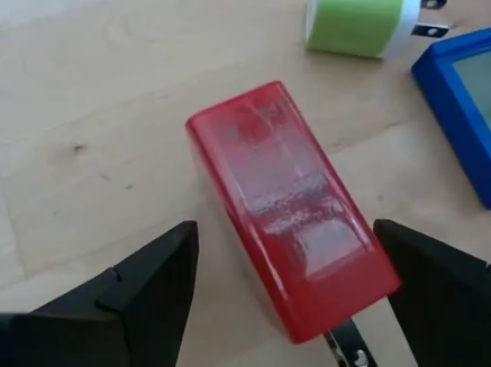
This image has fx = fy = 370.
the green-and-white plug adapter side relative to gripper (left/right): Right.
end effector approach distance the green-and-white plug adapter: 36 mm.
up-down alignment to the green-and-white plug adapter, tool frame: 65 mm up.
